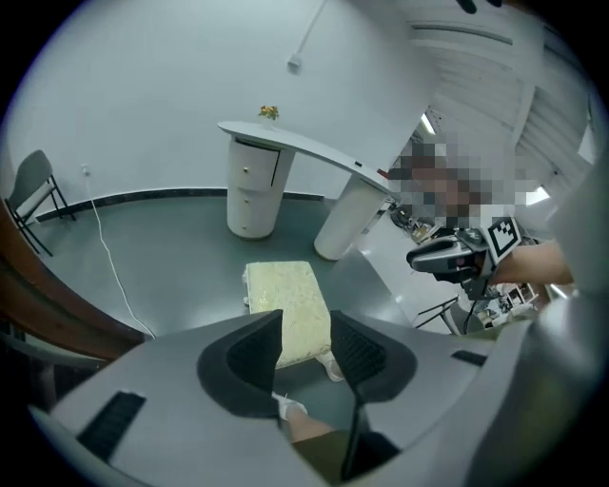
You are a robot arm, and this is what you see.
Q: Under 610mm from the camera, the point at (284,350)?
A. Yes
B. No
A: A. Yes
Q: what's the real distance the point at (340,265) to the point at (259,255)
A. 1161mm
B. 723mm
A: B. 723mm
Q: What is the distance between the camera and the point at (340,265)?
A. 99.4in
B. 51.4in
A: B. 51.4in
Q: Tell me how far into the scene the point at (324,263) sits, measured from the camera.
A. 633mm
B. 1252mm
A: B. 1252mm
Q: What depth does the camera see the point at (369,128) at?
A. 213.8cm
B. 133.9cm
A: B. 133.9cm
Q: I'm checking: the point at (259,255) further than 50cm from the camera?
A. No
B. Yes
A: B. Yes
